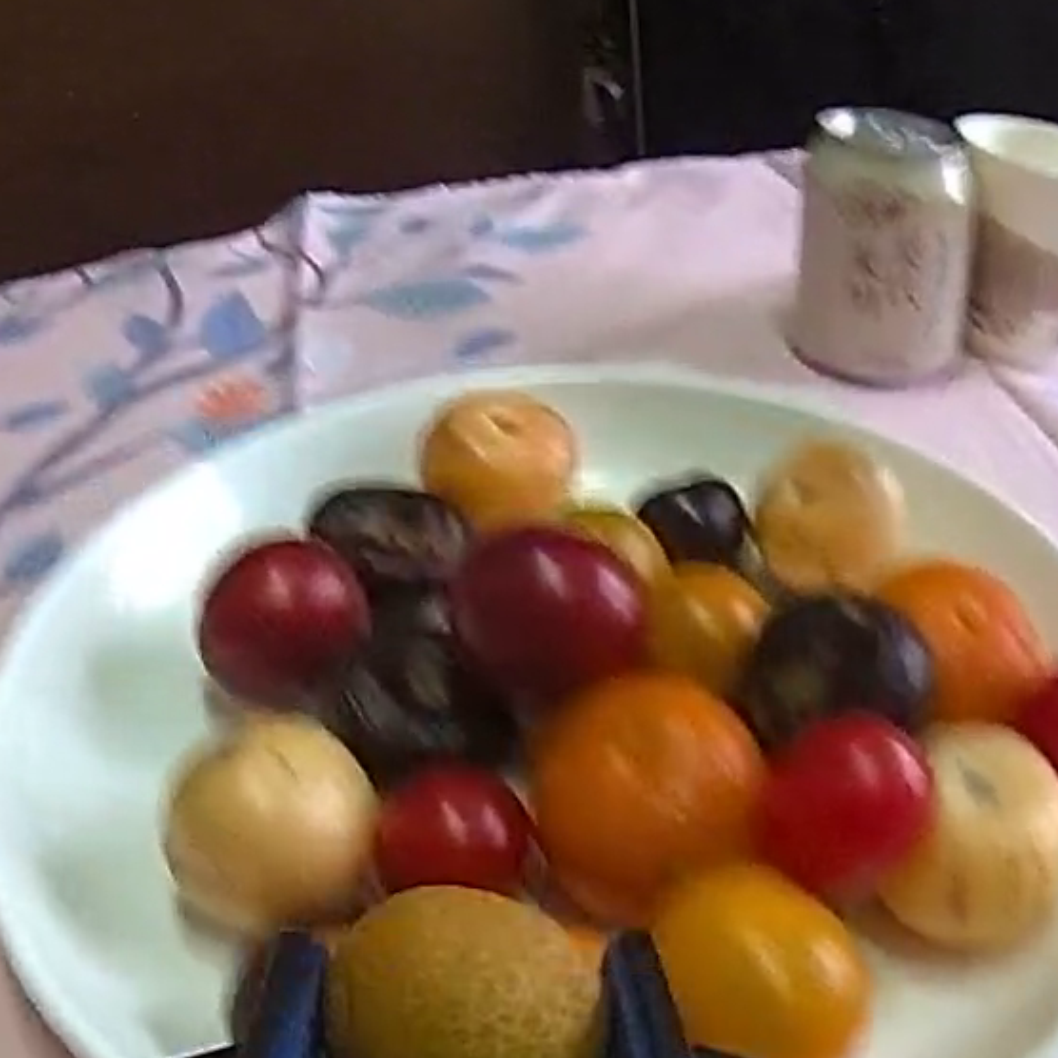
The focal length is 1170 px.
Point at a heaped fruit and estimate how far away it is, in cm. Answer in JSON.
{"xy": [647, 779], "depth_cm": 20.4}
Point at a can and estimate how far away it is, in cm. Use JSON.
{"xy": [880, 244], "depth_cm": 36.3}
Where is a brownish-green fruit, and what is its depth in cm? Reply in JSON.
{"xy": [467, 1017], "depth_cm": 10.5}
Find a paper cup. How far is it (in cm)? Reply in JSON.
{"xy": [1049, 238], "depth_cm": 36.1}
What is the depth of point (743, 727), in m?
0.212
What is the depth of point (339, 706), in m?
0.242
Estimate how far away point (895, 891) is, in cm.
20.3
